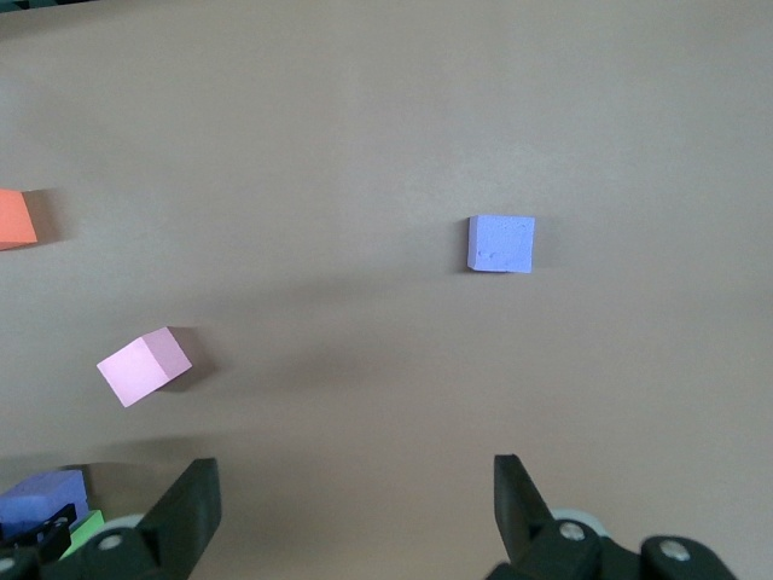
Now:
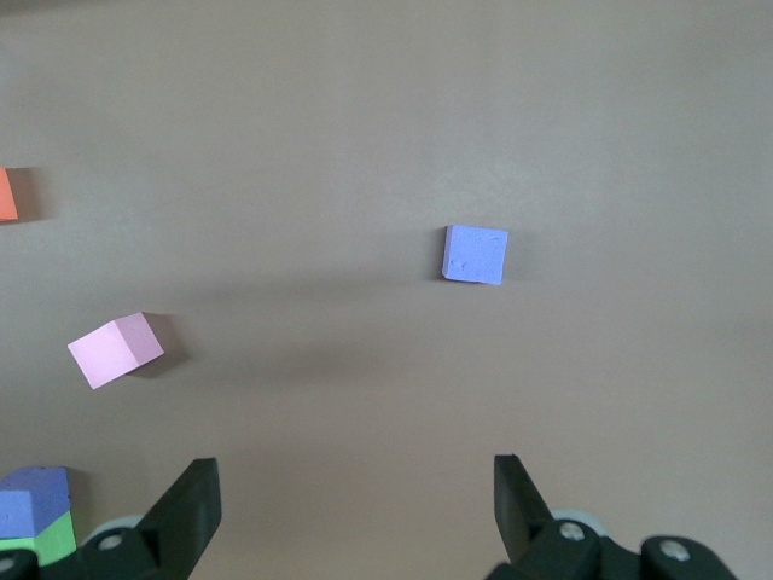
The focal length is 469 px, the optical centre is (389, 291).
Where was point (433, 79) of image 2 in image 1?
[445, 68]
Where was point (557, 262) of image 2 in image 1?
[584, 246]
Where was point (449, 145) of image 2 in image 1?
[466, 135]
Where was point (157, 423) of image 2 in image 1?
[190, 437]
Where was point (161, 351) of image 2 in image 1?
[189, 364]
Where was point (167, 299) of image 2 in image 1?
[191, 311]
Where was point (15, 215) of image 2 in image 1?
[34, 238]
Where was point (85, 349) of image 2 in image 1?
[114, 368]
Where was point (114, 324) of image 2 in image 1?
[141, 340]
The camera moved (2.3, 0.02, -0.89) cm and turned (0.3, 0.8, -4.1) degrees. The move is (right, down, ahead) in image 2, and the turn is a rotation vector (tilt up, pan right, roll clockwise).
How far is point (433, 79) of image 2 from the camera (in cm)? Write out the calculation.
Match in image 1: (445, 68)
Lens distortion: small
With the camera's turn undone = (445, 68) rotated by (-0.3, -0.8, 4.1) degrees = (454, 76)
Disparity in x = 454 - 433 = 21 px
Pixels from centre = 454 - 389 = 65 px
Depth = (focal length * move right - pixels from centre * move ahead) / disparity = (469 * 2.3 - 65 * (-0.89)) / 21 = (1078.7 - (-57.85)) / 21 = 1136.55 / 21 = 54.1 cm
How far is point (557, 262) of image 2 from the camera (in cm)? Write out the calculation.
Match in image 1: (584, 246)
Lens distortion: small
With the camera's turn undone = (584, 246) rotated by (-0.3, -0.8, 4.1) degrees = (579, 262)
Disparity in x = 579 - 557 = 22 px
Pixels from centre = 579 - 389 = 190 px
Depth = (focal length * move right - pixels from centre * move ahead) / disparity = (469 * 2.3 - 190 * (-0.89)) / 22 = (1078.7 - (-169.1)) / 22 = 1247.8 / 22 = 56.7 cm
